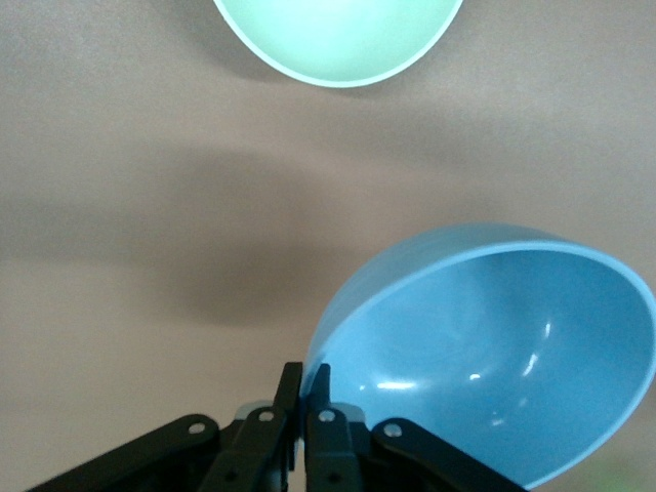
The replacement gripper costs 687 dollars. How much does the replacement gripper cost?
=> 687 dollars
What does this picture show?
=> A black gripper is at the rim of a tilted blue bowl above a plain beige-grey surface, with part of a mint green dish at the top edge.
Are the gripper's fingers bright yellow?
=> No, the gripper's fingers are black.
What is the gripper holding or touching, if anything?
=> It is gripping the rim of a blue bowl.
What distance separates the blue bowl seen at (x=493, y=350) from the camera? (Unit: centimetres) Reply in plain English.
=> Along the camera's viewing axis, the blue bowl seen at (x=493, y=350) is 19.4 centimetres out.
